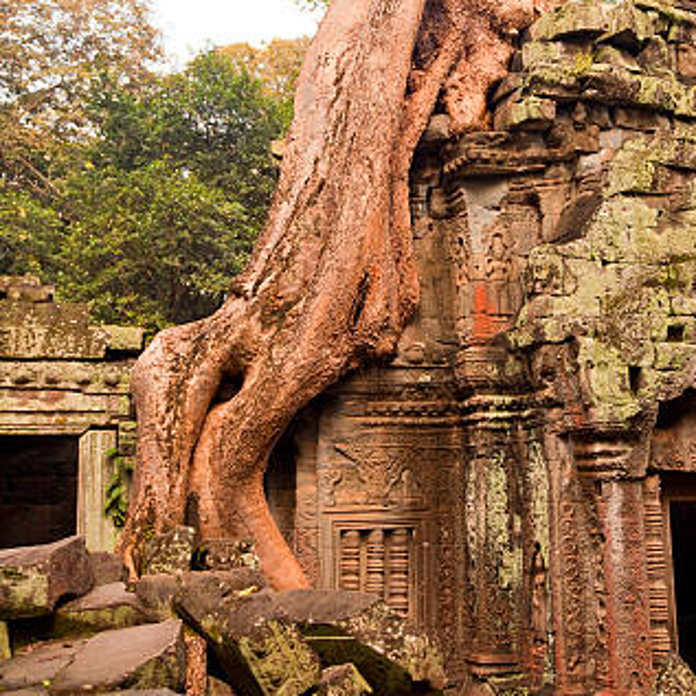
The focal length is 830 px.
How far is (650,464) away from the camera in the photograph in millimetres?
6685

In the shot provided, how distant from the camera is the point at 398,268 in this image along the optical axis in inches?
321

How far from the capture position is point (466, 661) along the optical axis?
7.08 metres

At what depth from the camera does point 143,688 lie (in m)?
3.15

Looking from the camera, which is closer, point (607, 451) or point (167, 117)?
point (607, 451)

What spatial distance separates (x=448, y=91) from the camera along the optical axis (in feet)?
30.5

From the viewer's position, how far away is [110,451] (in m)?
8.10

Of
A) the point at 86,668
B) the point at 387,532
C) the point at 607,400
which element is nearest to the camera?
the point at 86,668

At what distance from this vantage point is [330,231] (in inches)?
314

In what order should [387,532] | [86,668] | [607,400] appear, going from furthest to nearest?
[387,532] → [607,400] → [86,668]

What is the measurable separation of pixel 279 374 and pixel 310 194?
1.86m

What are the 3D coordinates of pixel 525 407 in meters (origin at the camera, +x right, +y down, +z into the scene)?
(1.57, 0.52, 7.22)

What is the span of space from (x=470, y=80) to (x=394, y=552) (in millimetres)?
5154

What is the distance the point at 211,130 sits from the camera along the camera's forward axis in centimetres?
1490

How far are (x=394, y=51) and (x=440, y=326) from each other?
2899 mm

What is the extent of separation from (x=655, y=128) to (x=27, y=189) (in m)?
14.2

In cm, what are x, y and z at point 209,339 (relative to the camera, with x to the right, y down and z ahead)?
(-119, -5, 761)

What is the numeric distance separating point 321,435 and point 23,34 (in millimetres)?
15712

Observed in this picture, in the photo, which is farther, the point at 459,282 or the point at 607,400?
the point at 459,282

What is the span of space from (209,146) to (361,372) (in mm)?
8170

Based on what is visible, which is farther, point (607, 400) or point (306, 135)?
point (306, 135)

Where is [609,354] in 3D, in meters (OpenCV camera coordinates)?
(2.12, 0.05, 6.59)

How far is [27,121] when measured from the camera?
19.1 metres
